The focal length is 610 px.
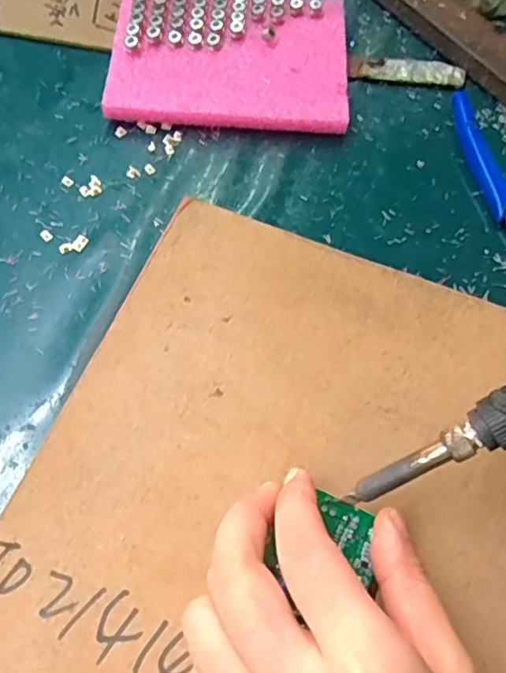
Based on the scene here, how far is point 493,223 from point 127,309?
0.203 m

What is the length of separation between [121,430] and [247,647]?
0.110 meters

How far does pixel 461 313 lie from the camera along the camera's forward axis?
0.958 ft

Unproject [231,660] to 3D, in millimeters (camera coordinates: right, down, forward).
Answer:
(-7, 100, 189)

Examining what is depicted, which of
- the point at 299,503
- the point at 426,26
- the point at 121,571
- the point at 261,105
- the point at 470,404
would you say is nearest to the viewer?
the point at 299,503

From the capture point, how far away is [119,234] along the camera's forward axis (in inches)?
12.78

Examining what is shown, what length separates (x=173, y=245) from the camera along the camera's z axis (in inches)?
11.99

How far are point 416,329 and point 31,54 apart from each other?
11.29 inches

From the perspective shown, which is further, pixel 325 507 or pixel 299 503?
pixel 325 507

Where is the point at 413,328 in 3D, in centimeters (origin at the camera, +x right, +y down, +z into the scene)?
(7.6, -0.4, 28.8)

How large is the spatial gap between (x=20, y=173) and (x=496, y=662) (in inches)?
12.81

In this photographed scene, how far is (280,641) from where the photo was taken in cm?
18.2

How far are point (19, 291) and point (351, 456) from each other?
0.182m

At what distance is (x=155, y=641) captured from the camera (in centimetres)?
23.2

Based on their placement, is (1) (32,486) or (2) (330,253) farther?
(2) (330,253)

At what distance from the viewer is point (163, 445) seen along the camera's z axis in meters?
0.263

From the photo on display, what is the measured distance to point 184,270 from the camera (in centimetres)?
29.8

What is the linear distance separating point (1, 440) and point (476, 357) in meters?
0.221

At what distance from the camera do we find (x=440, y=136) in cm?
36.4

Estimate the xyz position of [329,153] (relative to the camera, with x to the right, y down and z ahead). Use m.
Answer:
(0.044, -0.106, 0.355)

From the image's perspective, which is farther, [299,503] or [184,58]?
[184,58]

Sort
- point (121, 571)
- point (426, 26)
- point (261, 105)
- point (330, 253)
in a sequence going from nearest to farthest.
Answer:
point (121, 571)
point (330, 253)
point (261, 105)
point (426, 26)

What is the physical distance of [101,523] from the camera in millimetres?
249
